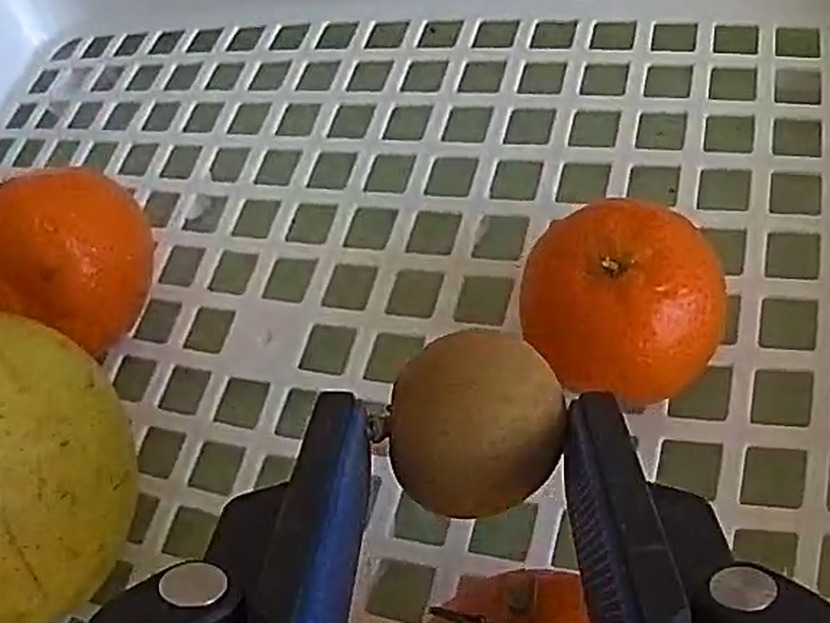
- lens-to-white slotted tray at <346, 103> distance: 0.230 m
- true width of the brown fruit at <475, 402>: 0.023 m
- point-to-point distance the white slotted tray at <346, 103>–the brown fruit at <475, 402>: 0.132 m
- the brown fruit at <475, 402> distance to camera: 0.112 m
